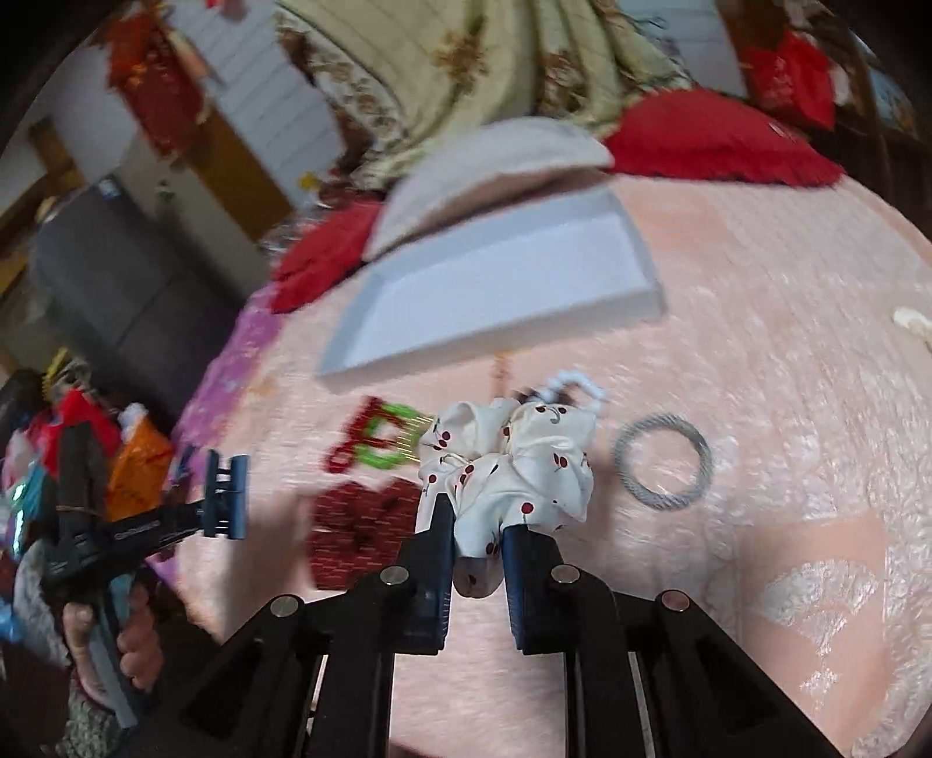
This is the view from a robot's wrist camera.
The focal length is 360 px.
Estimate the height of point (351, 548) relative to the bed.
2.5 cm
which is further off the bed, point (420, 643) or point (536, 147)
point (420, 643)
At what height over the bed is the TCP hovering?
7.2 cm
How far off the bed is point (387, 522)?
2.5 cm
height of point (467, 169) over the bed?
8.0 cm
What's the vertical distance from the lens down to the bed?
18.4 cm
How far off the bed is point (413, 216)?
4.6 cm
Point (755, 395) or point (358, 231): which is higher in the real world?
point (358, 231)
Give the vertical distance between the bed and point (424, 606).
11.4 cm
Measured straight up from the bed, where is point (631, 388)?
0.0 cm
